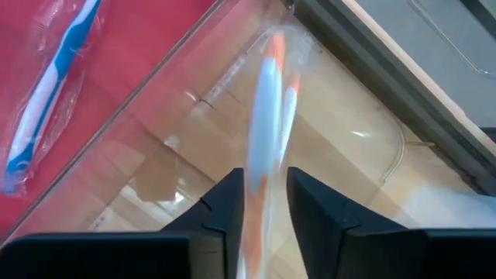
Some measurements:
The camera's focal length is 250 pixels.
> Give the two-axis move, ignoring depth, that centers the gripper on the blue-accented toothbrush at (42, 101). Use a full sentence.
Lining up the fingers on the blue-accented toothbrush at (42, 101) means moving them 0.132 m left and 0.023 m up.
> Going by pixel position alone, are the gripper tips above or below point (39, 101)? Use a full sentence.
The gripper tips appear below point (39, 101) in the frame.
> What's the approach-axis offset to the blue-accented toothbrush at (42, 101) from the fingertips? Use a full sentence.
In the gripper's forward direction, the gap from the tips to the blue-accented toothbrush at (42, 101) measures 0.050 m.
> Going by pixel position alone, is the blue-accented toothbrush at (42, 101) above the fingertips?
Yes.
